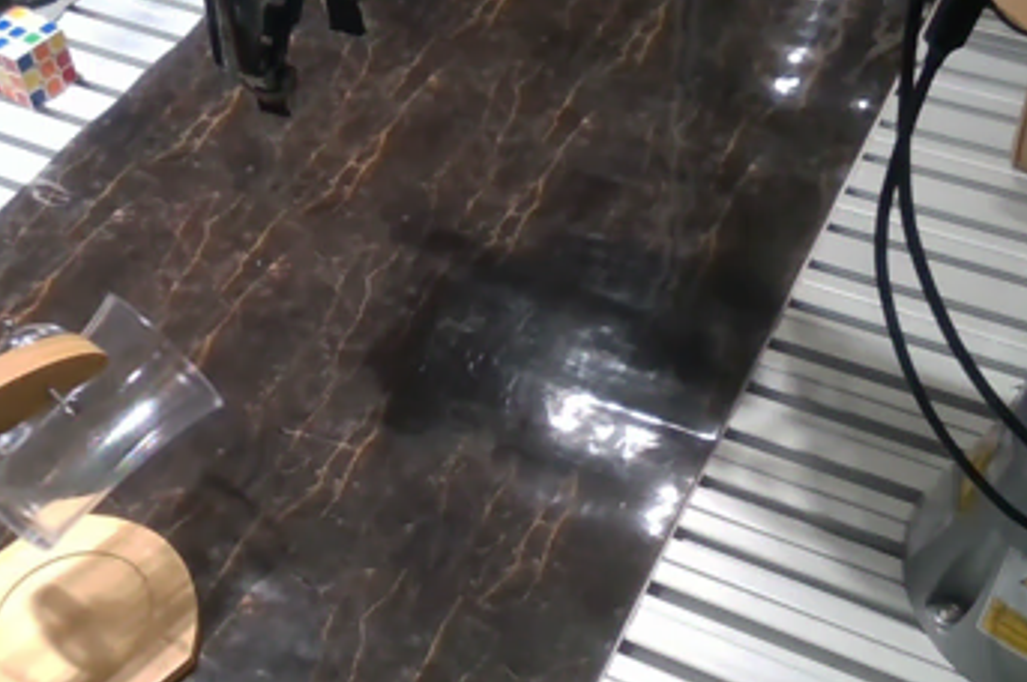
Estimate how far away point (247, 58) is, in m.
0.74
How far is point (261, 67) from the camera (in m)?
0.77
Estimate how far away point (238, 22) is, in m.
0.73
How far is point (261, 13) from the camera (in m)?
0.76
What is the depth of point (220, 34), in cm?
74.5
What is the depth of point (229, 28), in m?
0.73
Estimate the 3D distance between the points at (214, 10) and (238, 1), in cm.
1.9
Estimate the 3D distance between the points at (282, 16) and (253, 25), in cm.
2.6
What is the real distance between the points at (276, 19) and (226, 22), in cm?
3.4
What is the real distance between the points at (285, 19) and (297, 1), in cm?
1.3
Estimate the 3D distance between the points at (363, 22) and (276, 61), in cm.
9.8
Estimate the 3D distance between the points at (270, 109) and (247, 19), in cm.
7.1
